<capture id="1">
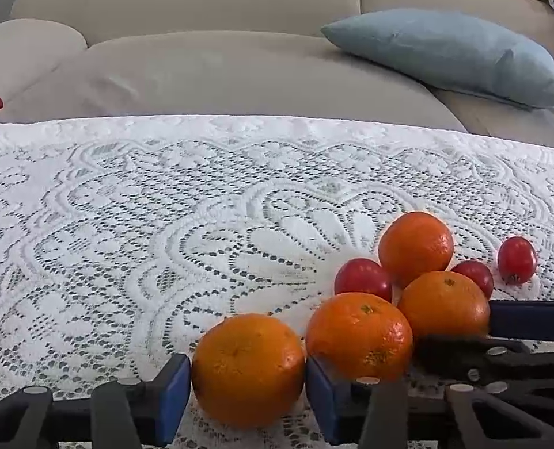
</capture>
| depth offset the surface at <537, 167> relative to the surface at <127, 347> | 25 cm |
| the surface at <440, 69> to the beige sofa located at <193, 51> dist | 43 cm |
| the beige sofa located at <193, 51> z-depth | 72 cm |
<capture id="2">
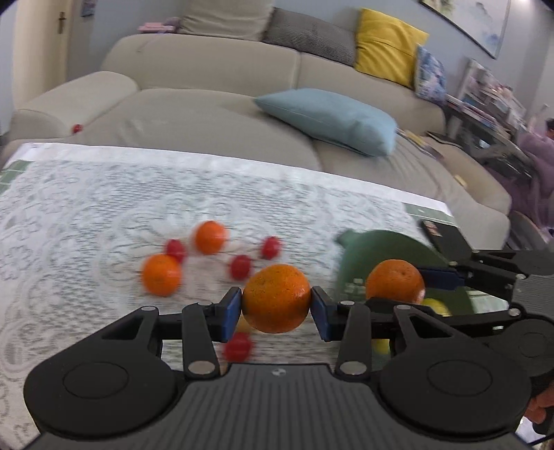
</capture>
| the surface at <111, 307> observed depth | 23 cm |
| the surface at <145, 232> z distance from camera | 33 cm |
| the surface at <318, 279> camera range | 34 cm |
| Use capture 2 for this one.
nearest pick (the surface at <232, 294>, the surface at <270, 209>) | the surface at <232, 294> |
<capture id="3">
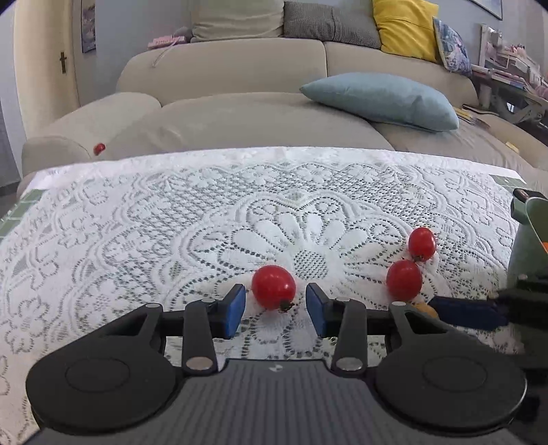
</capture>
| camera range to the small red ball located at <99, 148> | 53 cm |
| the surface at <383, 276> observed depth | 20 cm |
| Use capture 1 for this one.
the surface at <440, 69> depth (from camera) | 67 cm |
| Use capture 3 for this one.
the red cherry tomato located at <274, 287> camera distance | 17 cm |
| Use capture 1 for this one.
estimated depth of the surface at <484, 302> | 19 cm |
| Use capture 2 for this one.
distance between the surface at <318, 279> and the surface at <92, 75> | 119 cm |
